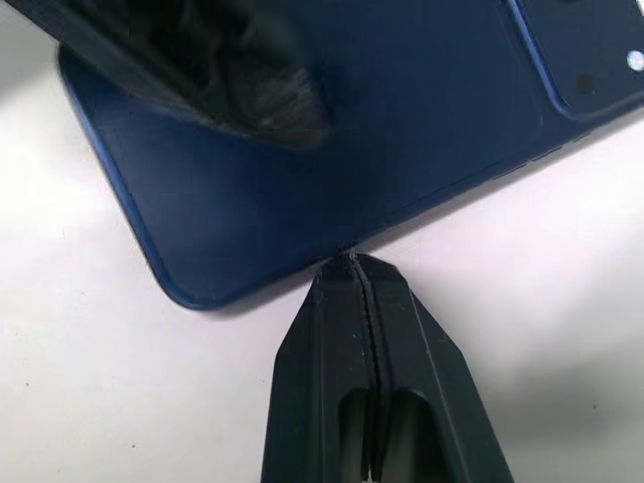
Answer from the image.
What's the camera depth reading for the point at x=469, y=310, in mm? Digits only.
103
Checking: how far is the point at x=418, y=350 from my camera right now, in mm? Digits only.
63
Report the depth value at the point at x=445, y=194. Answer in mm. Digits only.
100
